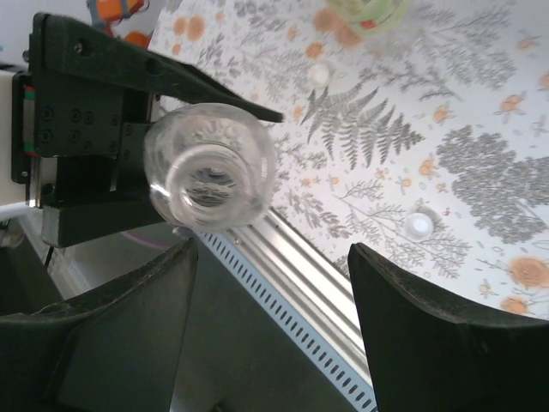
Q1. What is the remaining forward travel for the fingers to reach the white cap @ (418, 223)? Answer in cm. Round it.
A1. 15 cm

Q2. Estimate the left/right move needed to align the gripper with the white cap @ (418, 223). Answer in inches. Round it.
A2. right by 6 in

